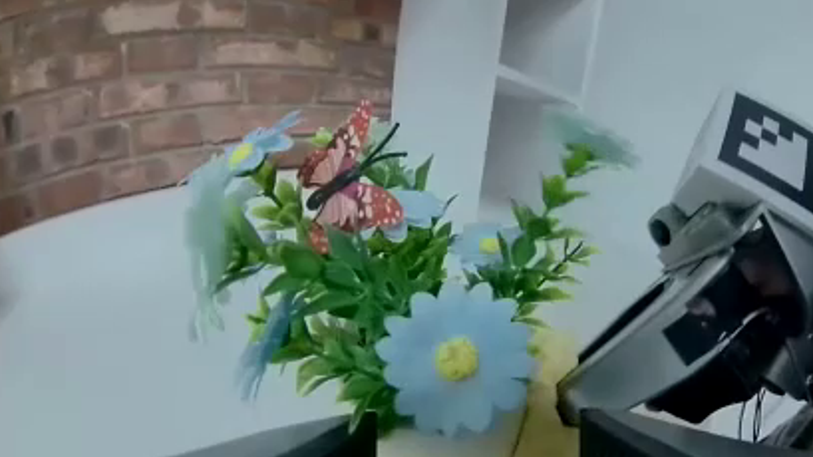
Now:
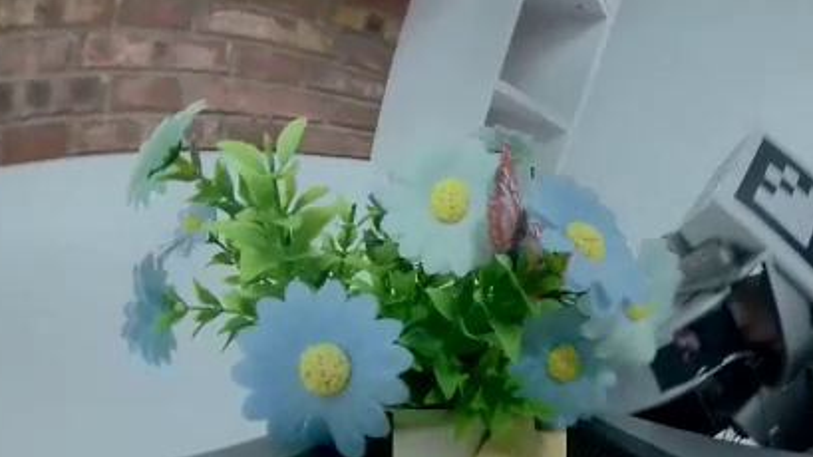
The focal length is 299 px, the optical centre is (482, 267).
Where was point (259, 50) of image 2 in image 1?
[267, 75]
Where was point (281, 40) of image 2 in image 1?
[286, 62]
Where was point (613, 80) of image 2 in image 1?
[614, 47]
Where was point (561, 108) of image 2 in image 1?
[567, 82]
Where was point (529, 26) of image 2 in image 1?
[521, 8]
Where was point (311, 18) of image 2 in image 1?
[310, 37]
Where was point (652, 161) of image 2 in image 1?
[666, 123]
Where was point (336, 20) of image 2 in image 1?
[335, 35]
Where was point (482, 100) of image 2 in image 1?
[486, 88]
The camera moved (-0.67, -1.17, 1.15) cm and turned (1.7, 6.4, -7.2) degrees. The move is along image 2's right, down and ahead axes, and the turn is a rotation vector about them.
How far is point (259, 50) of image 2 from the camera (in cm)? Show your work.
In image 1: (267, 75)
Lens distortion: too large to triangulate
Depth ≈ 34.4 cm
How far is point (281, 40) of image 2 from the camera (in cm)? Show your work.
In image 1: (286, 62)
Lens distortion: too large to triangulate
Depth ≈ 36.0 cm
